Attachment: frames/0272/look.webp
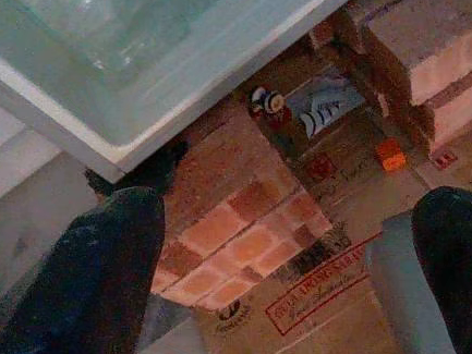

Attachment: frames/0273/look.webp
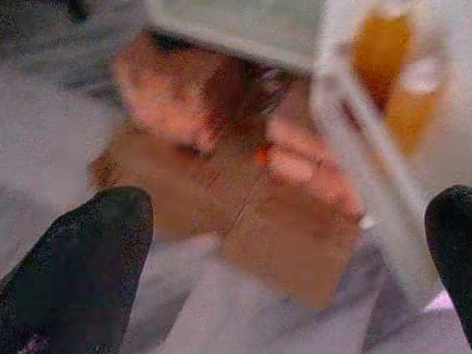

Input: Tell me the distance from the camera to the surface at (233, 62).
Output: 36.7 in
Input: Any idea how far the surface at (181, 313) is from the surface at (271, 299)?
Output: 6.7 in
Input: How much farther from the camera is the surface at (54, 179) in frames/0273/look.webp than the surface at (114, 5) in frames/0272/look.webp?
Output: 20.6 in
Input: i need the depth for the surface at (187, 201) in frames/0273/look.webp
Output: 36.8 in
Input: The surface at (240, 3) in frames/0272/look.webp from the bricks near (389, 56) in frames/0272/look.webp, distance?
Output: 6.8 in
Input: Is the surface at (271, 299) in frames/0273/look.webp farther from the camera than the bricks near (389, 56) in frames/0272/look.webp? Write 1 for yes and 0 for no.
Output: 1
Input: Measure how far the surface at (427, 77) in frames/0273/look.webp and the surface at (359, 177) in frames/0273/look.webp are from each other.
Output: 6.2 in
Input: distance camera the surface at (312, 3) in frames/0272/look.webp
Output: 17.7 in
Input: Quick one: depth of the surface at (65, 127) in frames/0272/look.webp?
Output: 17.0 in
